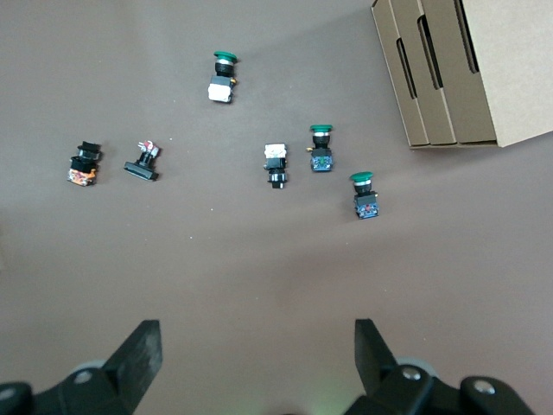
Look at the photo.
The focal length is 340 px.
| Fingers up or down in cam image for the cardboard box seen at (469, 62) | up |
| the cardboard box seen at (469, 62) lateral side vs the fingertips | right |
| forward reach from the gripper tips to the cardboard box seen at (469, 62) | 7.7 inches |
